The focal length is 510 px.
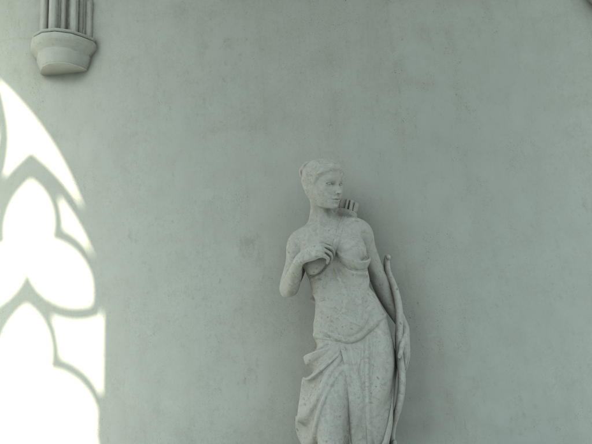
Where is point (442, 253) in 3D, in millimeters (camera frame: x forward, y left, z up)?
(3855, -1102, -237)

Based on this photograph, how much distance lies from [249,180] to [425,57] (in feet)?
5.66

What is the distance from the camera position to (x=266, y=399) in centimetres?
381

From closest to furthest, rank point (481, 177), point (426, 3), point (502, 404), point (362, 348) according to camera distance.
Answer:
point (362, 348), point (502, 404), point (481, 177), point (426, 3)

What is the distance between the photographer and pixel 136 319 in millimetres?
4003

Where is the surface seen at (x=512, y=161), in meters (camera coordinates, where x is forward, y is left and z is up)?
(3.92, -1.65, 0.47)

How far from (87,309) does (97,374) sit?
51cm

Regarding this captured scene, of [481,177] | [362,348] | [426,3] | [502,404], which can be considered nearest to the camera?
[362,348]

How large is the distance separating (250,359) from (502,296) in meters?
1.93

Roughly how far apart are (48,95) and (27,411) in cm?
260

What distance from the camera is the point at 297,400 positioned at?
3.79 m

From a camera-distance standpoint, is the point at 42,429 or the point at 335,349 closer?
the point at 335,349

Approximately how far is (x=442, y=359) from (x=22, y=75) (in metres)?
4.19

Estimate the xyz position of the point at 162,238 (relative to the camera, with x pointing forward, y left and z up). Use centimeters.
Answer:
(409, 107, -13)

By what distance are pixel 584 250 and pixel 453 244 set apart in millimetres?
933

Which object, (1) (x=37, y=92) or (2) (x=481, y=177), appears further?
(1) (x=37, y=92)

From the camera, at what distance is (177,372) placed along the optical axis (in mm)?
3905

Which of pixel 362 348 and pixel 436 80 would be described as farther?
pixel 436 80

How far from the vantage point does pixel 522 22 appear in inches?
161

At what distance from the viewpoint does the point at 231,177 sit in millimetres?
4116

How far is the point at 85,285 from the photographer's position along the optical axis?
4.09 metres

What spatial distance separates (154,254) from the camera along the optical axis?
407 centimetres

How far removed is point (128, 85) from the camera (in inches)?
171
